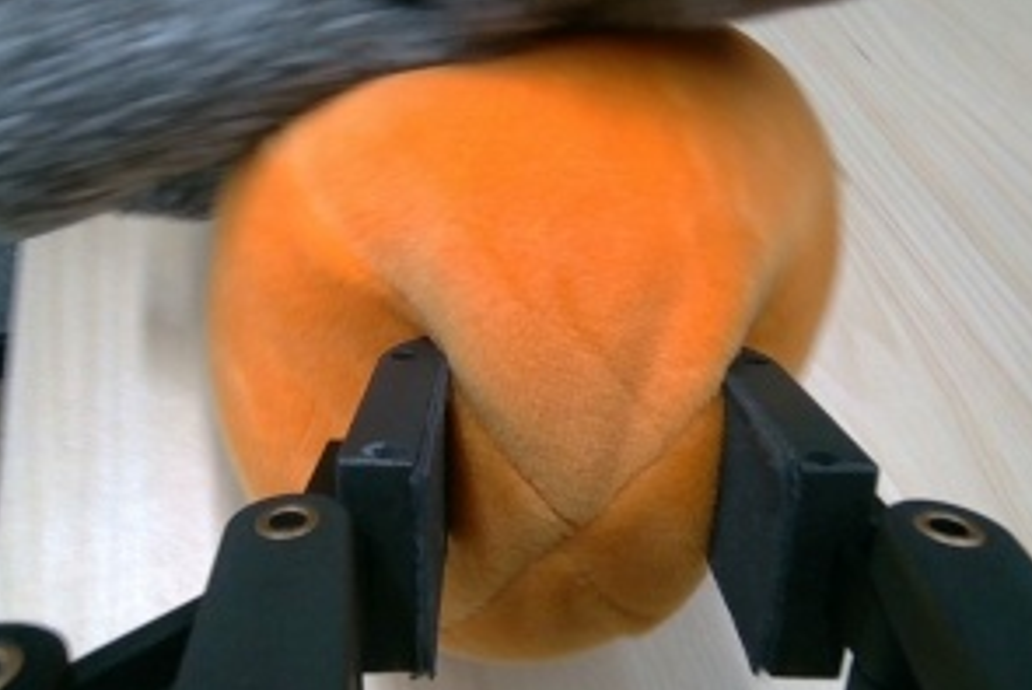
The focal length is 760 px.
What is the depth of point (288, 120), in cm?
11.9
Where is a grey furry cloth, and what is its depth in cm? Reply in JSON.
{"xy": [124, 43], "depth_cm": 11.6}
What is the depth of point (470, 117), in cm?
9.1
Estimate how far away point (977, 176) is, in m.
0.299
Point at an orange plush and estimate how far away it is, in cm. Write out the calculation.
Location: (550, 208)
Edge pixels: (522, 54), (522, 656)
Span in the image = 656 - 54 = 602 px
True span ≈ 7.3 cm
Depth = focal length × true span / span in the image = 760 × 7.3 / 602 = 9.2 cm
